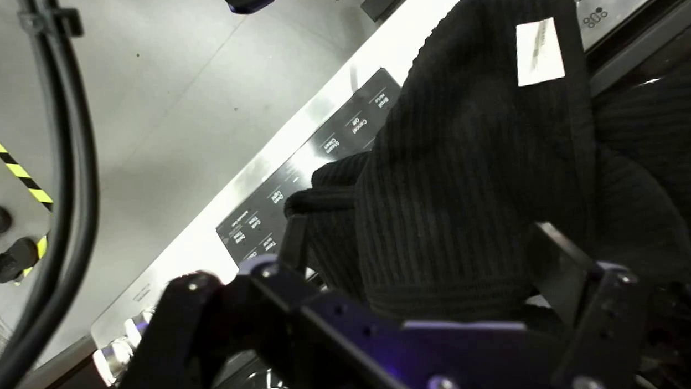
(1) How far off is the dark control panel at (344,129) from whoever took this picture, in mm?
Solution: 378 millimeters.
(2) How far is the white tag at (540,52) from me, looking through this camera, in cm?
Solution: 27 centimeters.
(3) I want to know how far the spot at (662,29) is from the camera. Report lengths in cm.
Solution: 26 centimeters.
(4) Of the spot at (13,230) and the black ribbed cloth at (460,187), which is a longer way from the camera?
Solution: The spot at (13,230).
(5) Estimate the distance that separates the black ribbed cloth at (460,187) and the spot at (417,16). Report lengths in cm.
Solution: 18 centimeters.
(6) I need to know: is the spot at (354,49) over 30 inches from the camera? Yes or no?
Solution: Yes.
